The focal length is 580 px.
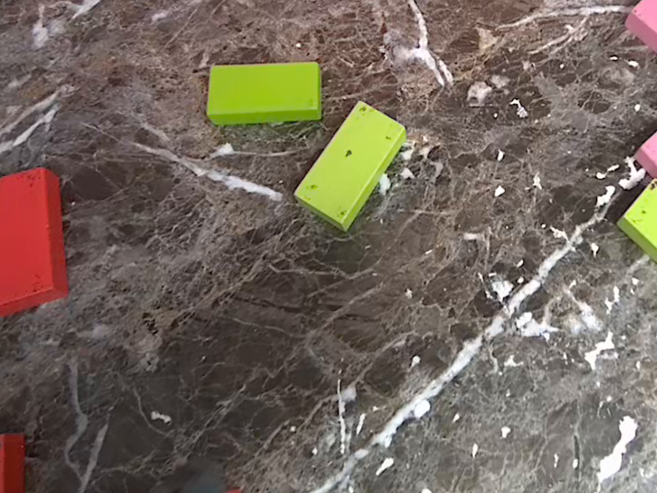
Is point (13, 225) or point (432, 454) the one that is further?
point (13, 225)

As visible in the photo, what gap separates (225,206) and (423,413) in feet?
0.47

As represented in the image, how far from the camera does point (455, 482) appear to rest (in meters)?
0.28

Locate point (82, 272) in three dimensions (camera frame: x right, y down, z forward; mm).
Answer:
(-114, 9, 341)

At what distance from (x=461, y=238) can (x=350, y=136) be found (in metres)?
0.08

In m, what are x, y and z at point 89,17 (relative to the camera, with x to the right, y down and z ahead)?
(-0.133, -0.128, 0.382)

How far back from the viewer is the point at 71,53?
377mm

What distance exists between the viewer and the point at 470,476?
283 mm

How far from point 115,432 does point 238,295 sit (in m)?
0.07

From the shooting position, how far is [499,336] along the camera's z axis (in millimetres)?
295

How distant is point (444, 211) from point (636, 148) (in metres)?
0.12

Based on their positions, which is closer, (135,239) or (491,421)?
(491,421)

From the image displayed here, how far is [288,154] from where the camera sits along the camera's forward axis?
0.34 m

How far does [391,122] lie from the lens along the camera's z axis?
0.32 metres

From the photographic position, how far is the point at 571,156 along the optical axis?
31.0 centimetres

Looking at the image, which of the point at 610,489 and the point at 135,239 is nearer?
the point at 610,489

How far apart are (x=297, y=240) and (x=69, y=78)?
0.520ft

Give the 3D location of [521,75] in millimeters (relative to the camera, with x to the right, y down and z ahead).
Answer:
(114, -96, 328)

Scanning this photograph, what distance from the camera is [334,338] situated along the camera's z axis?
1.018 ft

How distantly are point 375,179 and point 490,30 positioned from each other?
0.390 feet

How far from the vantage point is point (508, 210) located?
310 mm
